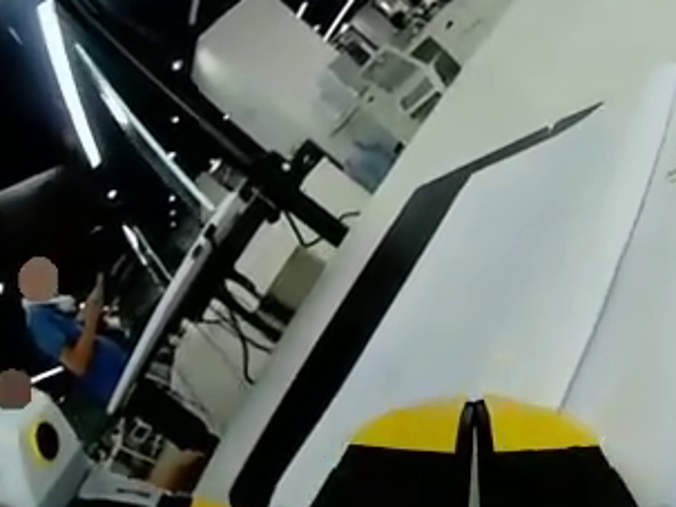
Give the depth of the spot at pixel (545,166) relative to the camera. No need to be exact.
Answer:
0.23 meters
Report the depth difference of the spot at pixel (371,63) with respect to the spot at pixel (603,186). No need to be exact.
Answer:
3.04 meters
Which object has the greater depth, the spot at pixel (362,45) or the spot at pixel (380,108)?
Answer:
the spot at pixel (362,45)
Find the real distance, not the image one, between the spot at pixel (603,186) and the spot at pixel (514,311). No need to be exact.
Answer:
0.06 meters
If you measured from the camera, how much farther would the spot at pixel (449,126) be than the spot at pixel (514,311)? No need to be exact.
Answer:
0.33 meters
